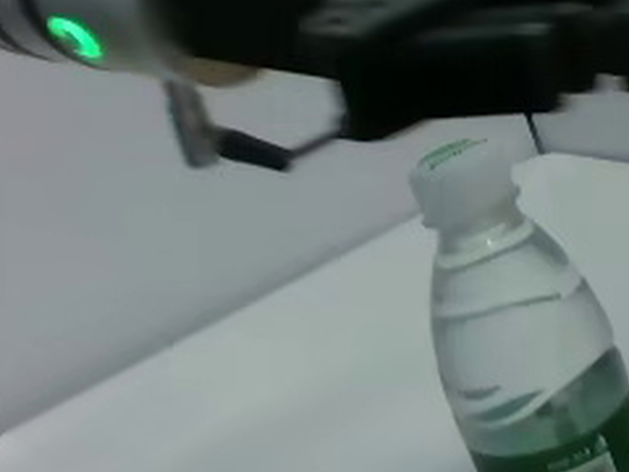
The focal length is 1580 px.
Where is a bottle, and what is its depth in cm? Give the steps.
Position in the image: (535, 376)
Endpoints: (457, 419), (623, 360)
Apparent size = sqrt((623 - 457)**2 + (419 - 360)**2) = 176 px
True size ~ 5.8 cm
Distance from the camera = focal length * true size / apparent size = 1580 * 5.8 / 176 = 52.1 cm
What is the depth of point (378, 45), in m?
0.38
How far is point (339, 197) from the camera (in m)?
1.04
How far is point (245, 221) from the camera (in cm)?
101.4
